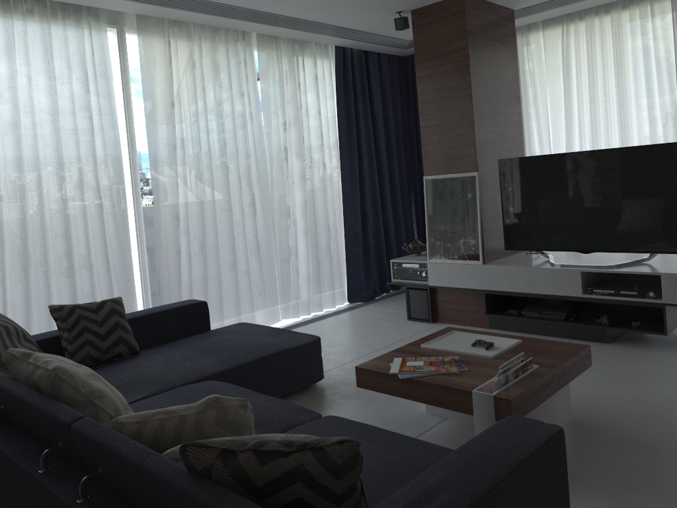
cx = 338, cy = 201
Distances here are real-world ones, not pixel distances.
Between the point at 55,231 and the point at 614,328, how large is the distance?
3730 millimetres

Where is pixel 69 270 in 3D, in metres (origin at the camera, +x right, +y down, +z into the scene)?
(-1.79, 0.46, 3.89)

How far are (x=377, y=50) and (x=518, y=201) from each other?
2518 millimetres

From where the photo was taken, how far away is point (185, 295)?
4.51m

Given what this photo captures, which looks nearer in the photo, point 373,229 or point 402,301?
point 402,301

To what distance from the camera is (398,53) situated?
6.36m

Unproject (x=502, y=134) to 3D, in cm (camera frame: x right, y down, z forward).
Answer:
(132, -54, 473)

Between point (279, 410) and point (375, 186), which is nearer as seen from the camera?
point (279, 410)

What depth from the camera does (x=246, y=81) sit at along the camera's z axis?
496 cm

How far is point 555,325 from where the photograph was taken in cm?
411

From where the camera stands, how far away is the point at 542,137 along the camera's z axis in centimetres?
562

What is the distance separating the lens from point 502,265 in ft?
14.1

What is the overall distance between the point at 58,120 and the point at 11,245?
0.86 m

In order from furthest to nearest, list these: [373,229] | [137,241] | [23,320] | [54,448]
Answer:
[373,229]
[137,241]
[23,320]
[54,448]

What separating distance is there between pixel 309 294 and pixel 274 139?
145 centimetres

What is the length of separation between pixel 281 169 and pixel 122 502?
3866mm

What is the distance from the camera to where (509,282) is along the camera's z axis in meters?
4.27

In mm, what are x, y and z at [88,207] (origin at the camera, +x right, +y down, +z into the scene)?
(-1736, 38, 4062)

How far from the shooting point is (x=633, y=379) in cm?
322

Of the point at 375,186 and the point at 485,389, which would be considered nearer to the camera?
the point at 485,389

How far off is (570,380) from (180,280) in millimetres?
2883

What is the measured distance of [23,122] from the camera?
3778mm

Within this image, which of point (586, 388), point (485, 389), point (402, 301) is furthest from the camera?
point (402, 301)
